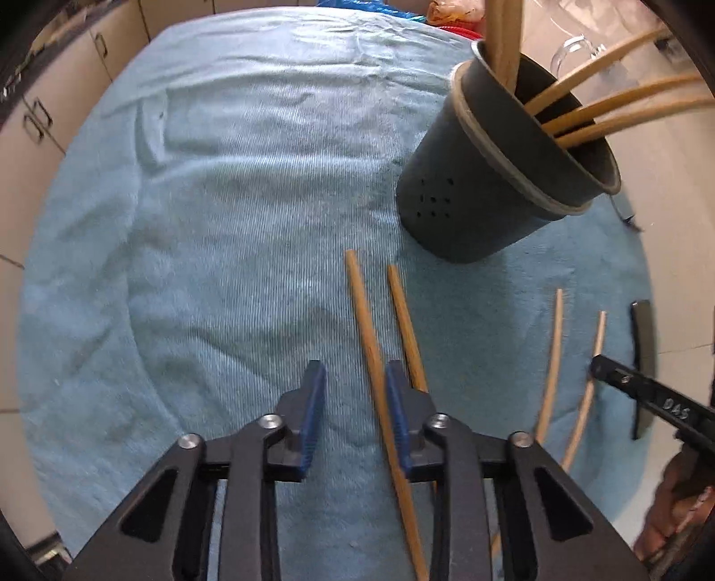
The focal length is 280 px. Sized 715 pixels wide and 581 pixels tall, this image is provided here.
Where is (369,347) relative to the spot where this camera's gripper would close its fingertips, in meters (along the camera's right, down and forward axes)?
(0.007, -0.011, 0.000)

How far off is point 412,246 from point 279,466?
12.5 cm

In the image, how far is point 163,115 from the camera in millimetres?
139

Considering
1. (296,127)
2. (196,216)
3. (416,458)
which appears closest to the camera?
(416,458)

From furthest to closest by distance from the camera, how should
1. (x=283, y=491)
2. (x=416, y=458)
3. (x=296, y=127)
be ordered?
(x=296, y=127) > (x=283, y=491) > (x=416, y=458)

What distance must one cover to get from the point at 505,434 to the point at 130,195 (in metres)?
0.280

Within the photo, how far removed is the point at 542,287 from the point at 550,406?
0.275ft

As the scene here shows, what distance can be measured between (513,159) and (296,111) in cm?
15.3

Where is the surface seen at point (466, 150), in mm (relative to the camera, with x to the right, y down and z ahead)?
(40, -53, 83)

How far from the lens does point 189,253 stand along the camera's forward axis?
0.126m

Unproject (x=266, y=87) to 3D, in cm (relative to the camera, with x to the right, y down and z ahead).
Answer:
(-6.9, -16.3, 15.8)

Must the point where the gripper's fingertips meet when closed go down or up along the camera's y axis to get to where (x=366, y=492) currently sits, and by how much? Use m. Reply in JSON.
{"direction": "down", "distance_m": 0.066}

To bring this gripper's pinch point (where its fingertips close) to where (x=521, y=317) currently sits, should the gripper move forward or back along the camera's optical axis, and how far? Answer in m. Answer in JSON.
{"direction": "forward", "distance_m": 0.023}

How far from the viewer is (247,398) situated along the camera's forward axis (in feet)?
0.384

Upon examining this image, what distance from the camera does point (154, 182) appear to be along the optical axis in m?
0.129

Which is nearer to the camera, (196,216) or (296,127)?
(196,216)

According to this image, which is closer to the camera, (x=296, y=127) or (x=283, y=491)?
(x=283, y=491)

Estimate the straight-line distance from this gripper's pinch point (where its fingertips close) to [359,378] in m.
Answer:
0.005

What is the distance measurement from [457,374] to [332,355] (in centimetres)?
6.8

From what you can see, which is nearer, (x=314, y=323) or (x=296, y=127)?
(x=314, y=323)

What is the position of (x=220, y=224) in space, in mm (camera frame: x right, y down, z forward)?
(-73, -40, 132)

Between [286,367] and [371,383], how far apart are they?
4.2 cm

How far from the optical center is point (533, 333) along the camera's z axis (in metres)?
0.153

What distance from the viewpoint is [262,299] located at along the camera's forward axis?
128 mm

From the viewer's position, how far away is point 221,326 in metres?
0.122

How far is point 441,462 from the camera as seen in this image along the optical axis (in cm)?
6.2

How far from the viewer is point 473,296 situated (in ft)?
0.490
